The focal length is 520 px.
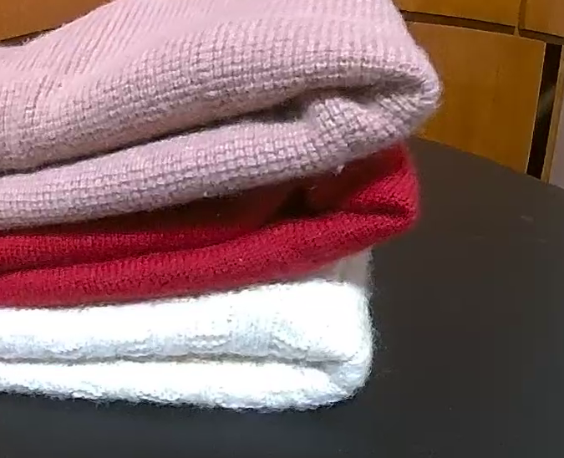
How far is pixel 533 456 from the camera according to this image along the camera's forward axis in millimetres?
170

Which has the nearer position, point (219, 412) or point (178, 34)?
point (178, 34)

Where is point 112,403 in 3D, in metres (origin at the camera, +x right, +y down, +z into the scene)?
(-0.077, 0.073, 0.209)

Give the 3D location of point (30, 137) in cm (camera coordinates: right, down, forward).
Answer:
(-7.5, -3.0, 13.9)

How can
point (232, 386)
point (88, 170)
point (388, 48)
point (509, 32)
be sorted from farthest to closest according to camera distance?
point (509, 32)
point (232, 386)
point (88, 170)
point (388, 48)

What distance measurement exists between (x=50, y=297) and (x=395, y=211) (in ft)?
0.410

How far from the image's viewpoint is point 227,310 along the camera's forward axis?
17.4 centimetres

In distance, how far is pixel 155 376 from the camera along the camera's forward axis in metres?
0.188

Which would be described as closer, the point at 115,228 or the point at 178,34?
the point at 178,34

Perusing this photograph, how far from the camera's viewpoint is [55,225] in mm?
162

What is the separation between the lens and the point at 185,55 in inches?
5.00

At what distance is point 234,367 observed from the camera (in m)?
0.185

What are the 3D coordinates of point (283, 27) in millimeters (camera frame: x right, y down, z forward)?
(-1, -52, 125)

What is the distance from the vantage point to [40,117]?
5.41 inches

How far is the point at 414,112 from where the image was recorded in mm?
128

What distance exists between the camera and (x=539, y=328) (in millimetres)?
251

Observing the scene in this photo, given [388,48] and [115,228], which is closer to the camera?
[388,48]

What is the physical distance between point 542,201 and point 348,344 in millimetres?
352

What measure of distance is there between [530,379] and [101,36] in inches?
9.00

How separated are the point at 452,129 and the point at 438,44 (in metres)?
0.177

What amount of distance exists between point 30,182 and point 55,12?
524 millimetres

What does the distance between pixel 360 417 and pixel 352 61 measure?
0.143 metres

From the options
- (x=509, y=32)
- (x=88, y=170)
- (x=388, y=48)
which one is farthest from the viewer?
(x=509, y=32)
